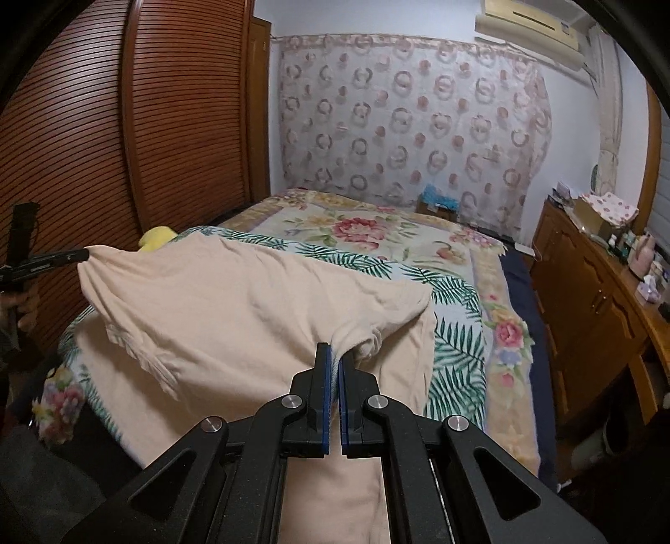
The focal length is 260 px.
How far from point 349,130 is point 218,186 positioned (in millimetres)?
1170

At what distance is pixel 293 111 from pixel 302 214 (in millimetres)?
1250

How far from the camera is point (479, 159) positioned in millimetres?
1499

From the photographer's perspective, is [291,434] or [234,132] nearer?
[291,434]

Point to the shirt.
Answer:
(235,310)

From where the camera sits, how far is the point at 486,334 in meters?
0.67

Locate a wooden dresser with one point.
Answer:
(594, 310)

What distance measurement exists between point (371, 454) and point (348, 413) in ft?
0.05

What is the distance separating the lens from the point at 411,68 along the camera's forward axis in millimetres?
1314

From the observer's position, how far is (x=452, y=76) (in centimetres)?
123.3

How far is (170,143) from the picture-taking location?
798 millimetres

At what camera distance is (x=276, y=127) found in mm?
1933

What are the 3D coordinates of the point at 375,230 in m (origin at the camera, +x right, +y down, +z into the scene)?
(0.187, -0.253, 1.170)

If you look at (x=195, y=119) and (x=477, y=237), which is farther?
(x=477, y=237)

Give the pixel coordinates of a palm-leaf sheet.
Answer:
(457, 343)

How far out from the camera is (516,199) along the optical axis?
4.891ft

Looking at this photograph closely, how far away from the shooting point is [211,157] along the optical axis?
104.3 centimetres

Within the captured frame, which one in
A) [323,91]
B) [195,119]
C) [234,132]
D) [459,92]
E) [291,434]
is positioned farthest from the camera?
[323,91]

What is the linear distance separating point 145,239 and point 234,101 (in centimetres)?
90.4

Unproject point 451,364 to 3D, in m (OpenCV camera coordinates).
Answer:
(0.139, 0.095, 0.280)

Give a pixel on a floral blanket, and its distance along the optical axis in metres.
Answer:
(377, 230), 1.171 metres
